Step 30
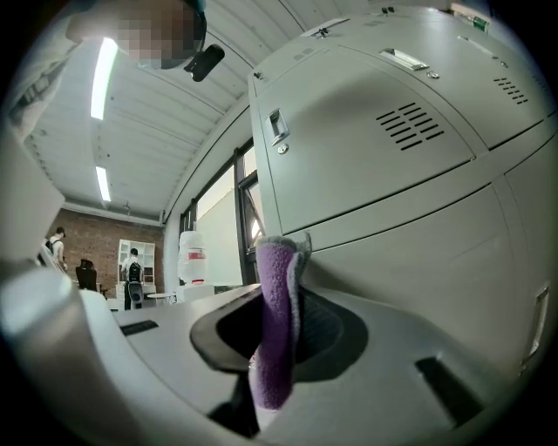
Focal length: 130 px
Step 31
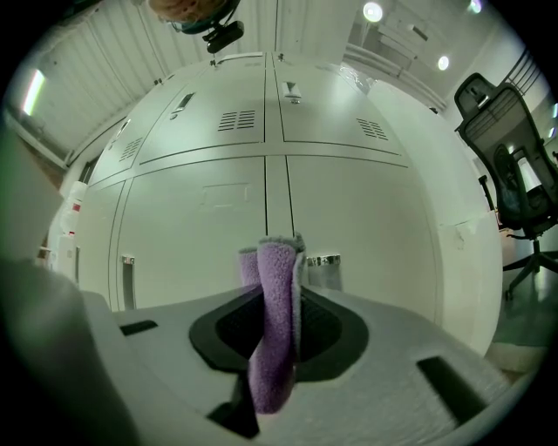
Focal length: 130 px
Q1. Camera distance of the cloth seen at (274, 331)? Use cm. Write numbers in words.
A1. eight centimetres

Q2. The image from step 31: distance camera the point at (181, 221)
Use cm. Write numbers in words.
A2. fifteen centimetres

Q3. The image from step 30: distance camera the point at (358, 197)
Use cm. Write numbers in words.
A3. thirteen centimetres

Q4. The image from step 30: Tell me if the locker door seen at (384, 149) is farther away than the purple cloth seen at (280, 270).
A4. yes

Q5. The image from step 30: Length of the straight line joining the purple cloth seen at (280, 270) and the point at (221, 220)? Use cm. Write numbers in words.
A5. one hundred ninety centimetres

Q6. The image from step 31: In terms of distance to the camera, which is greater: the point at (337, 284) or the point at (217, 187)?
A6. the point at (217, 187)

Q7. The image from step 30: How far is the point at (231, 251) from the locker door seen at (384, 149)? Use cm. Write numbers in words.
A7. one hundred sixty-seven centimetres

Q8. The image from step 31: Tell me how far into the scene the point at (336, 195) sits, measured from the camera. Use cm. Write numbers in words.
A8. seventeen centimetres

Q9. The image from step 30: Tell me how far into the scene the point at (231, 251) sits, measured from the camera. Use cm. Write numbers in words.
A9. one hundred fifty-five centimetres

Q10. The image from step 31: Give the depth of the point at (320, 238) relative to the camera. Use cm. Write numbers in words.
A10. fifteen centimetres

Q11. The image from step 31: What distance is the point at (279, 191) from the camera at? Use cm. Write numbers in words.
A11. seventeen centimetres

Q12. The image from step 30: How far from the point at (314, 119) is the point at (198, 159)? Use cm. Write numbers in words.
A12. two hundred thirty-three centimetres

